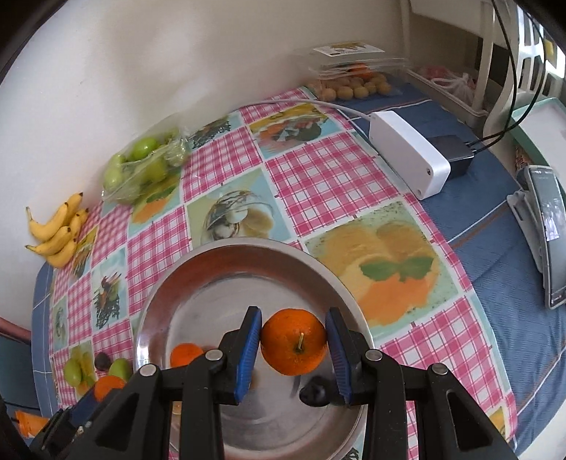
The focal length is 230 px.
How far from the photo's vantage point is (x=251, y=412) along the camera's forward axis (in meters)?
0.150

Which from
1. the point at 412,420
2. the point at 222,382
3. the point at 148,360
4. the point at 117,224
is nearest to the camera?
the point at 222,382

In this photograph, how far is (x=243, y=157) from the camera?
0.300 meters

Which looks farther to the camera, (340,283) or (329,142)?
(329,142)

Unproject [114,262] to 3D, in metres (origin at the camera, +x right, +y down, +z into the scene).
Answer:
(-0.273, 0.044, 0.286)

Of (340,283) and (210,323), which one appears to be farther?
(210,323)

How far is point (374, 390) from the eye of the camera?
0.179 ft

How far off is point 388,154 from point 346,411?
0.863ft

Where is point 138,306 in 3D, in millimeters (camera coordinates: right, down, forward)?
(-189, 94, 235)

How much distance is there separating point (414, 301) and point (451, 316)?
0.129ft

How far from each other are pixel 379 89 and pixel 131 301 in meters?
0.503

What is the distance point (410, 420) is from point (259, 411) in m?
0.133

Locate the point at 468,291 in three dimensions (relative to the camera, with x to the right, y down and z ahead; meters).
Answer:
(0.170, 0.051, 0.149)

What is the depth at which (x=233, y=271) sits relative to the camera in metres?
0.215

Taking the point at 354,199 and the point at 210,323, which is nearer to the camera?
the point at 210,323

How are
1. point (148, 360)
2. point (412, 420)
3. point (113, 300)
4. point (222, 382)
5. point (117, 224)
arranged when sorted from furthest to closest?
1. point (117, 224)
2. point (113, 300)
3. point (148, 360)
4. point (412, 420)
5. point (222, 382)

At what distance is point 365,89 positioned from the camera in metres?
0.309

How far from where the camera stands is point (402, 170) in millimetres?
220

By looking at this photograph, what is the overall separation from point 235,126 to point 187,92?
0.418 ft

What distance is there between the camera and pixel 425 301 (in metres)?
0.160

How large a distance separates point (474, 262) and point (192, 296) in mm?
291

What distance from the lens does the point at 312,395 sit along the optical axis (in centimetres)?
13.2

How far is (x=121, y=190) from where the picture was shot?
0.976 ft
